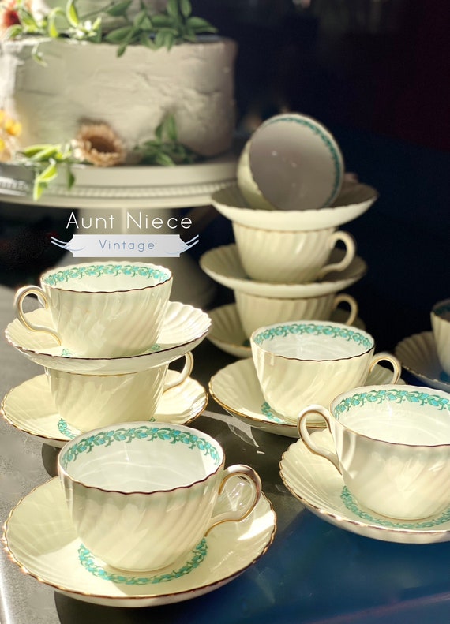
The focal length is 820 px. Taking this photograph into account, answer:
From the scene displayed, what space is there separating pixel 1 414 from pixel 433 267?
1.67ft

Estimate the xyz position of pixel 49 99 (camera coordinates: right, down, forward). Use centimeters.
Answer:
(-20, -24, 94)

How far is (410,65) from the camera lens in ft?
3.14

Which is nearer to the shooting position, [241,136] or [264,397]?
[264,397]

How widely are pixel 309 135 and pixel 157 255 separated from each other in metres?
0.30

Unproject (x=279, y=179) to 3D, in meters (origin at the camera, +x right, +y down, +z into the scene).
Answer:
(0.06, -0.15, 0.90)

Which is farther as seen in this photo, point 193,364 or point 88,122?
point 88,122

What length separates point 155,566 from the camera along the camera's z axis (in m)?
0.47

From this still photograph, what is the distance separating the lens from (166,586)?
1.51 feet

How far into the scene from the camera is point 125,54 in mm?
908

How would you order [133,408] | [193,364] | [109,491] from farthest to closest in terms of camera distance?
[193,364]
[133,408]
[109,491]

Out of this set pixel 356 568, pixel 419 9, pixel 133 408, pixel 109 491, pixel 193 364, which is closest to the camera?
pixel 109 491

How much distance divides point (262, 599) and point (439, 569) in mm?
117

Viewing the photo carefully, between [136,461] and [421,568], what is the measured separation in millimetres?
192

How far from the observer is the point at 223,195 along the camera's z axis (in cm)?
88

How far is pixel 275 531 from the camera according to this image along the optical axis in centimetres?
49

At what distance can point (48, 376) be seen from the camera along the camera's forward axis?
627mm

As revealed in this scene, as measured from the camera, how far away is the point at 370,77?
1034mm

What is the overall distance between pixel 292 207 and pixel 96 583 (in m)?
0.54

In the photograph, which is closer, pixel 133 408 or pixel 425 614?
pixel 425 614

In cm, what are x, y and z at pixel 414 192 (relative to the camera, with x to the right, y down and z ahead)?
(23, -14, 97)

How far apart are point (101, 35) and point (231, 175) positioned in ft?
0.70

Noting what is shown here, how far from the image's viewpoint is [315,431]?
64 cm
